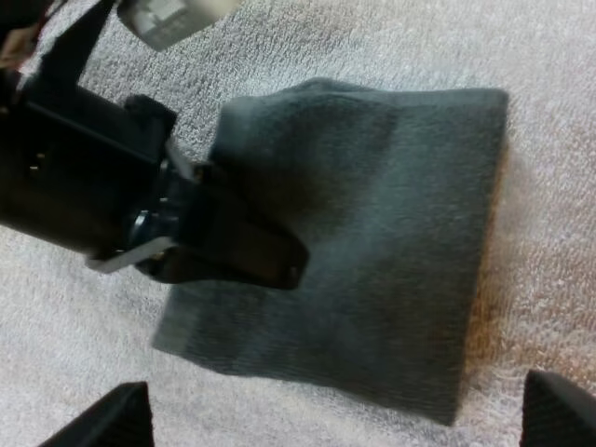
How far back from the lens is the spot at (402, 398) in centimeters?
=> 28.2 centimetres
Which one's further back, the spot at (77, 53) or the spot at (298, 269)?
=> The spot at (298, 269)
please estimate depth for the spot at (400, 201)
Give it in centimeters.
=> 29.5 centimetres
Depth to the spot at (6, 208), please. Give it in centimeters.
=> 21.0 centimetres
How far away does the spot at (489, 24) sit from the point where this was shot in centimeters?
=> 29.5 centimetres
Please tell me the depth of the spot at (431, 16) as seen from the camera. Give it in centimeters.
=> 30.4 centimetres
